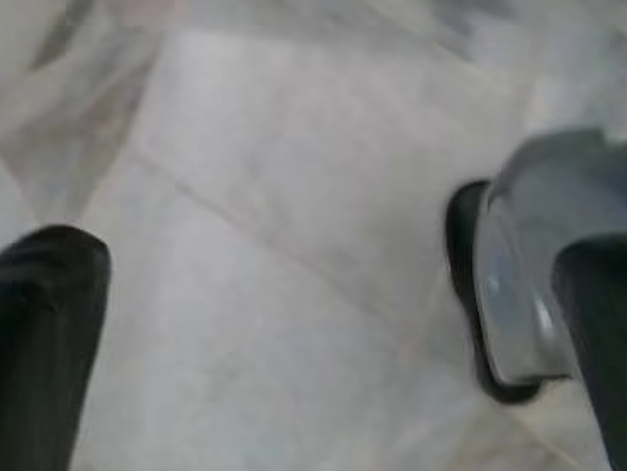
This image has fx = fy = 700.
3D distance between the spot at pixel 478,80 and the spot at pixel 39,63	16.0 inches
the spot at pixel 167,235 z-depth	24.7 inches
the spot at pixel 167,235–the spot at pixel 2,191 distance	6.7 inches
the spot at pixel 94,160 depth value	24.9 inches
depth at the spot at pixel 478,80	23.6 inches
